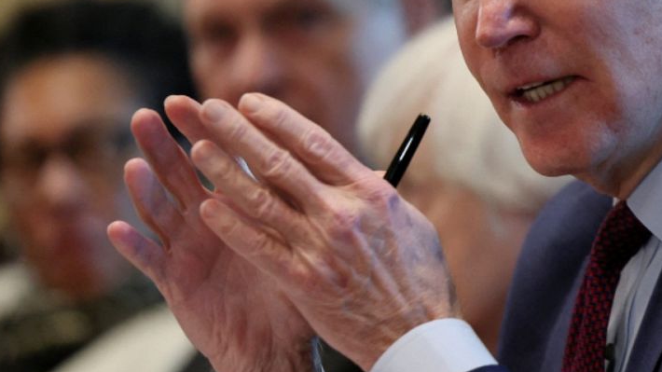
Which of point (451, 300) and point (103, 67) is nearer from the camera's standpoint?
point (451, 300)

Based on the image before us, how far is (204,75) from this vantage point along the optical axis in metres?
6.51

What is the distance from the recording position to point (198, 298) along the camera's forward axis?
340 cm

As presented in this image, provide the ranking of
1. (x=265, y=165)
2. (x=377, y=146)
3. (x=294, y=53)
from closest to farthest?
(x=265, y=165)
(x=377, y=146)
(x=294, y=53)

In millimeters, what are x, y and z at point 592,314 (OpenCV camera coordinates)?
(252, 124, 3431)

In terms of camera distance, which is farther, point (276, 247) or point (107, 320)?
point (107, 320)

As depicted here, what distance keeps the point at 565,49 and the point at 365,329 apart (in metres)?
0.31

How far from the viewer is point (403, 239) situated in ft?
9.93

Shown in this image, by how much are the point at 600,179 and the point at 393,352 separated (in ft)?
1.48

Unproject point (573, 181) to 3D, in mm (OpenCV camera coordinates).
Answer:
(278, -5, 4071)

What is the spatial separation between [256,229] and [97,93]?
3.99 meters

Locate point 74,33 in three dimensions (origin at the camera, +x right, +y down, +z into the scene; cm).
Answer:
(-52, -31, 725)

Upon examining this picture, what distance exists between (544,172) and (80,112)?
379cm

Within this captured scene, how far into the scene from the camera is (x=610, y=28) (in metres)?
3.10

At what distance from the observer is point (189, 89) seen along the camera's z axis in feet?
23.7

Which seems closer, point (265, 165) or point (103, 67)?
point (265, 165)

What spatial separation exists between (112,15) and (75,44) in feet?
0.54

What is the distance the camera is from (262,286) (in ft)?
11.2

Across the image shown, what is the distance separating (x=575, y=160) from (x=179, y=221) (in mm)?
431

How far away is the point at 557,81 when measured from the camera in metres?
3.19

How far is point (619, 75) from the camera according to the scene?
10.3ft

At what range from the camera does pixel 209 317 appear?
3.39 metres

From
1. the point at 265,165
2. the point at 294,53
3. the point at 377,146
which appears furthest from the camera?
the point at 294,53
